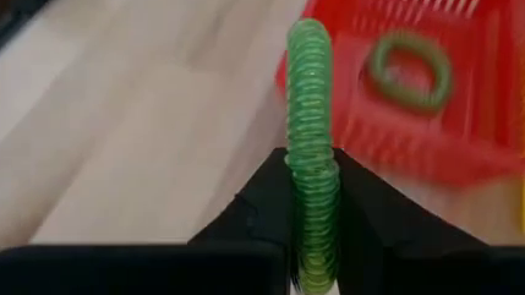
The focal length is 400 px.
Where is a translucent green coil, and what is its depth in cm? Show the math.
Pixel: (310, 58)
Opposite edges: (285, 160), (333, 157)
Size in pixels = sqrt((333 - 285)^2 + (160 - 157)^2) = 48 px
Real size ≈ 1.1 cm
Distance = focal length * real size / size in pixels = 400 * 1.1 / 48 = 9.2 cm
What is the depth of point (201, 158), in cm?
19.7
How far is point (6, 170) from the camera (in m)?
0.189
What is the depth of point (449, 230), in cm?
6.2
